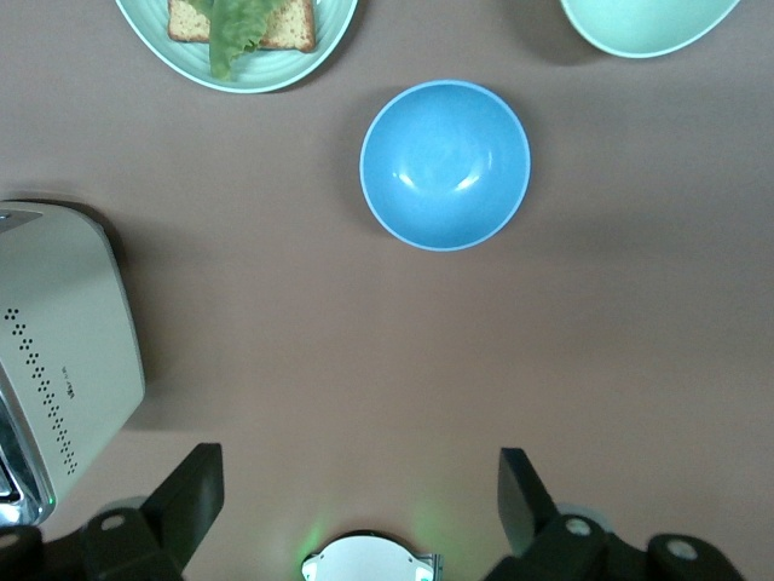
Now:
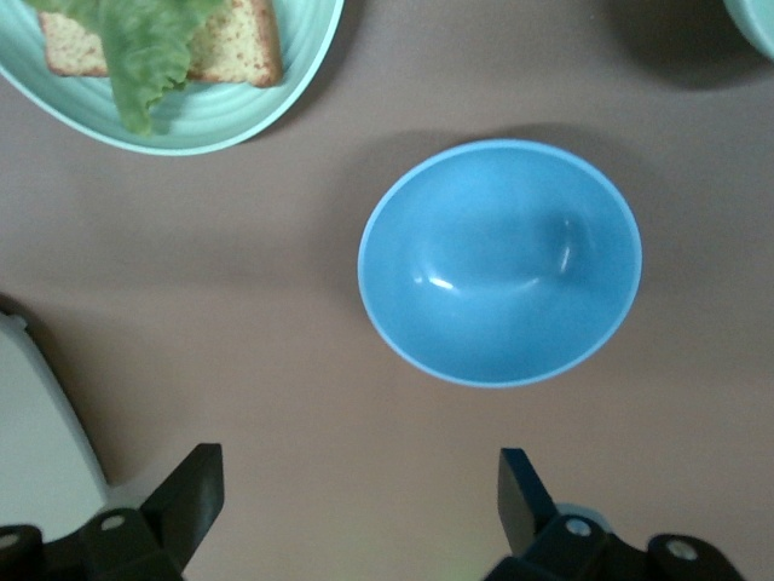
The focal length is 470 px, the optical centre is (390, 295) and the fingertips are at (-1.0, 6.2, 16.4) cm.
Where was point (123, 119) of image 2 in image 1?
[212, 68]
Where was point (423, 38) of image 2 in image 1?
[402, 27]
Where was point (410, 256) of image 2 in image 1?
[391, 162]
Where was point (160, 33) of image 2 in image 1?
[249, 12]
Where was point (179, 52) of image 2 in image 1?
[259, 24]
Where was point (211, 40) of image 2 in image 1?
[275, 20]
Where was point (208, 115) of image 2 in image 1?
[265, 71]
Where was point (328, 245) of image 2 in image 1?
[336, 163]
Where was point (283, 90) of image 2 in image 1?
[315, 55]
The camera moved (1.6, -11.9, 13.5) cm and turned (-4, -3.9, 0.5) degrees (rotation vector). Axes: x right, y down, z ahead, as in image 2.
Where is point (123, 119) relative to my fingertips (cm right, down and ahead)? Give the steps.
Same point in image 1: (212, 68)
Lens distortion: small
With the camera's turn undone = (212, 68) rotated by (4, 3.9, -0.5) degrees = (240, 34)
Shift in x = 240 - 123 = 117 px
Pixels from centre = 240 - 390 = -150 px
Depth = (focal length * move right - pixels from centre * move ahead) / shift = (470 * 1.6 - (-150) * 13.5) / 117 = (752 - (-2025)) / 117 = 2777 / 117 = 23.7 cm
Right of the camera: about -13.6 cm
Down from the camera: about -9.0 cm
Offset = (right, down, depth) - fingertips = (-13.6, -9.0, 23.7) - (-1.0, 6.2, 16.4) = (-12.6, -15.2, 7.3) cm
Between the fingers? no
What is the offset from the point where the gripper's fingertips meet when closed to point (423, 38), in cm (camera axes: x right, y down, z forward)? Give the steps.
Same point in image 1: (402, 27)
Lens distortion: small
With the camera's turn undone = (402, 27) rotated by (4, 3.9, -0.5) degrees = (433, -20)
Shift in y = -20 - 38 = -58 px
Pixels from centre = -20 - 295 = -315 px
Depth = (focal length * move down - pixels from centre * move ahead) / shift = (470 * (-11.9) - (-315) * 13.5) / (-58) = (-5593 - (-4252.5)) / (-58) = -1340.5 / (-58) = 23.1 cm
Right of the camera: about 1.6 cm
Down from the camera: about -12.8 cm
Offset = (right, down, depth) - fingertips = (1.6, -12.8, 23.1) - (-1.0, 6.2, 16.4) = (2.6, -19.0, 6.7) cm
Between the fingers? no
